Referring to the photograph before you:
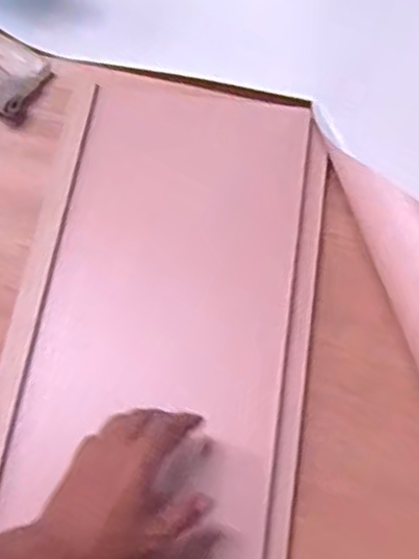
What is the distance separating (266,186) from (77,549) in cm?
39.7

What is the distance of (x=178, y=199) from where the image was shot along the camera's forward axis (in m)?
0.739

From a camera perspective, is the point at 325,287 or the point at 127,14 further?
the point at 127,14

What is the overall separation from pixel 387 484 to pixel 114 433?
0.257 m

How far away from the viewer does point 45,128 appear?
2.589 ft

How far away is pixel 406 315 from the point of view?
631 mm

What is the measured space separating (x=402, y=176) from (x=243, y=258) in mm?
292

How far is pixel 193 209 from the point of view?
735mm

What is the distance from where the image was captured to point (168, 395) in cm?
65.5

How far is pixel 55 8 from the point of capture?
2.845 ft

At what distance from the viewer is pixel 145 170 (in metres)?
0.751

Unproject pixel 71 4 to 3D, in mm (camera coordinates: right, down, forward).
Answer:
(-170, -337, 887)

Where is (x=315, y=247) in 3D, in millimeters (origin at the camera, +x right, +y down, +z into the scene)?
(103, -32, 722)

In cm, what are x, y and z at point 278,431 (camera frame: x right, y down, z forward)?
(5.9, 13.0, 64.0)

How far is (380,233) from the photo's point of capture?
65.6 cm

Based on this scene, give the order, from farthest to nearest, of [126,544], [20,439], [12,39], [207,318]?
1. [12,39]
2. [207,318]
3. [20,439]
4. [126,544]

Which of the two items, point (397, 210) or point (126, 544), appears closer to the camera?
point (126, 544)

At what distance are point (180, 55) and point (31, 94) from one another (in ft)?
0.734

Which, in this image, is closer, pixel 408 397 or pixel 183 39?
pixel 408 397

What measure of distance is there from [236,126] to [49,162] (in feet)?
0.655

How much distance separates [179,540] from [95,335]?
0.196 m

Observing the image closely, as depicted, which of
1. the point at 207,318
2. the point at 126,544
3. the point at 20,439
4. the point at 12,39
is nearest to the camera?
the point at 126,544

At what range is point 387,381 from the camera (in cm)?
67.2
